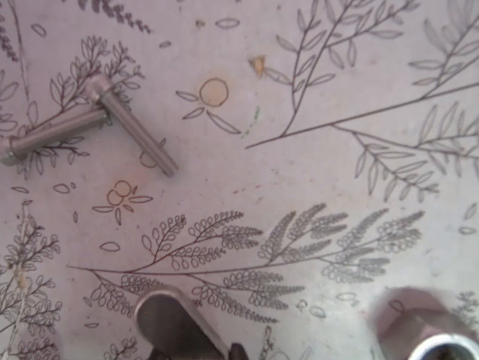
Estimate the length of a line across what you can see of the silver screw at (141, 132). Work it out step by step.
Real span: about 3.6 cm
Edges: (88, 79), (177, 168)
Span in pixels = sqrt((177 - 88)^2 + (168 - 79)^2) = 126 px
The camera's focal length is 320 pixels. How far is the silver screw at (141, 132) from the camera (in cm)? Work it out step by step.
Distance = focal length * real span / span in pixels = 320 * 3.6 / 126 = 9.1 cm
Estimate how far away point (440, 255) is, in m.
0.099
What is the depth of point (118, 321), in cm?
10.9
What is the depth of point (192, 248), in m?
0.104
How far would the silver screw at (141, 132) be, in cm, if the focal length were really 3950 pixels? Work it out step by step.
Distance = focal length * real span / span in pixels = 3950 * 3.6 / 126 = 112.9 cm
